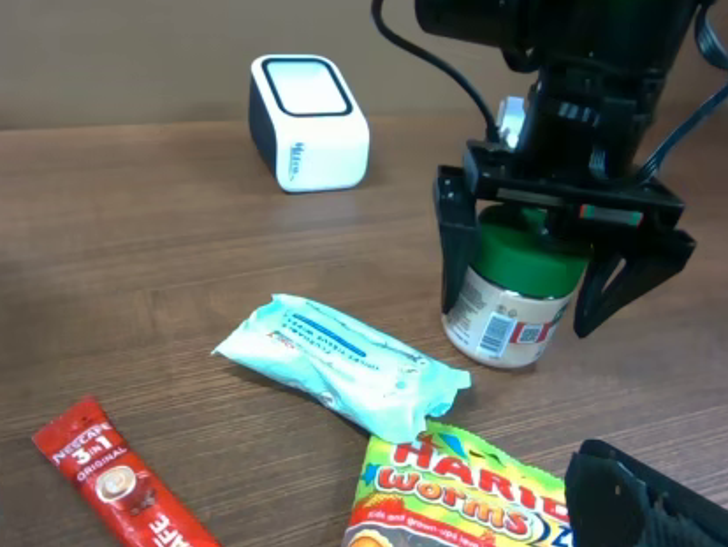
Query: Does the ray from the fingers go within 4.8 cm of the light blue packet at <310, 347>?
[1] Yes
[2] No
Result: 2
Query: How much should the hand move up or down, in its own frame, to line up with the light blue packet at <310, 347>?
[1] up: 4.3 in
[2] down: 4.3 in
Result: 2
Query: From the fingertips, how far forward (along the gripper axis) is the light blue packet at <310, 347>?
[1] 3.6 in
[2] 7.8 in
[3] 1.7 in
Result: 2
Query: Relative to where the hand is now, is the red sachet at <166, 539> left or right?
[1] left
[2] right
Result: 1
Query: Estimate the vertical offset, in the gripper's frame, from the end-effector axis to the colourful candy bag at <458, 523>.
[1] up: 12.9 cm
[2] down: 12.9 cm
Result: 2
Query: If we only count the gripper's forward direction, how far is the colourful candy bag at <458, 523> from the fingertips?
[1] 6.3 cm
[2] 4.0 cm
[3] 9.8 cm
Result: 3
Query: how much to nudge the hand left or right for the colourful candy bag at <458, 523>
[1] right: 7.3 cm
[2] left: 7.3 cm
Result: 1
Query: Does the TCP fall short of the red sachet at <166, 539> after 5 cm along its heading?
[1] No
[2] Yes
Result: 2
